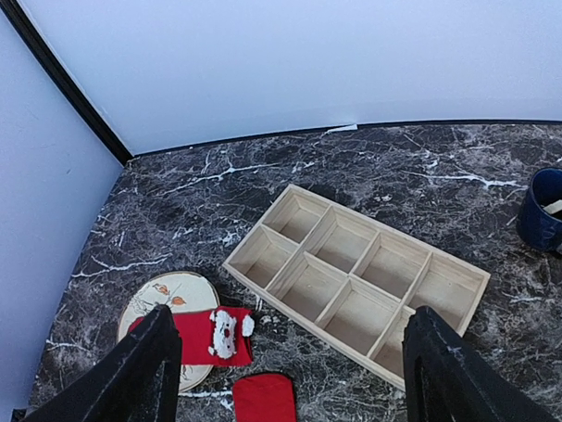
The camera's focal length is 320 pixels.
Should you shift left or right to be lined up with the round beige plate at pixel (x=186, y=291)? Left.
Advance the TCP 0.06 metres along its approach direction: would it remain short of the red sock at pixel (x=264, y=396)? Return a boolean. True
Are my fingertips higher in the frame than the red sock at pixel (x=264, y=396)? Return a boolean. True.
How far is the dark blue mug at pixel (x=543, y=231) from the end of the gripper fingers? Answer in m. 0.399 metres.
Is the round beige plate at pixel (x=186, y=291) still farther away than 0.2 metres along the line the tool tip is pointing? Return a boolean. True
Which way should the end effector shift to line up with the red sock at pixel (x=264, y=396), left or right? Left.
